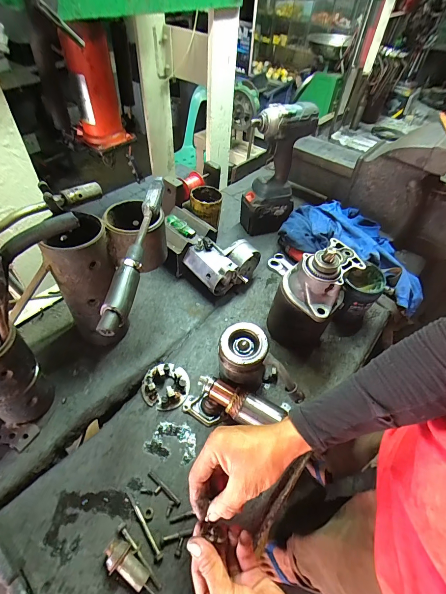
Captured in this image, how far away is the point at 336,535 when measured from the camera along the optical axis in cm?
52.3

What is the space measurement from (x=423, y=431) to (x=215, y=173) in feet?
2.212

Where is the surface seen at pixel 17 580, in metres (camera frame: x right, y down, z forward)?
(-0.240, 0.331, 0.359)

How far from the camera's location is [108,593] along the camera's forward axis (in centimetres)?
36.5

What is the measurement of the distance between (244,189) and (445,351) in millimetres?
820

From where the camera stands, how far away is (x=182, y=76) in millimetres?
1052

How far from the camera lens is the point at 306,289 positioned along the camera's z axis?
50.5cm

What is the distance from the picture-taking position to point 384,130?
1.265m

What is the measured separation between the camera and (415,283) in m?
0.692

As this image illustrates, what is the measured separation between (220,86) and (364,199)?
522 mm

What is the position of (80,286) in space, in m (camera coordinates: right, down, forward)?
(-0.208, -0.015, 0.450)

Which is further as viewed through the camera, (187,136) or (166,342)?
(187,136)

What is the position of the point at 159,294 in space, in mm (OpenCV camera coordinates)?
(-136, -6, 664)

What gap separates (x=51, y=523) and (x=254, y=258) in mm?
541

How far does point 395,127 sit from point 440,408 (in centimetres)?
133.6

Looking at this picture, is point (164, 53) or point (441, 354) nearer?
point (441, 354)

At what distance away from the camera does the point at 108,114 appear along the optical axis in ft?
2.637

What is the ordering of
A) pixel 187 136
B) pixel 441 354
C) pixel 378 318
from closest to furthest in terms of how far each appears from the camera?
pixel 441 354, pixel 378 318, pixel 187 136

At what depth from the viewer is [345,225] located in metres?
0.745

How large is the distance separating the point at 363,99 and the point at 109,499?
142.3 cm

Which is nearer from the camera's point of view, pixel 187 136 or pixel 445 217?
pixel 445 217

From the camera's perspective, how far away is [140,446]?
47.3 centimetres

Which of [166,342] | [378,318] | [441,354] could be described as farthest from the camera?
[378,318]
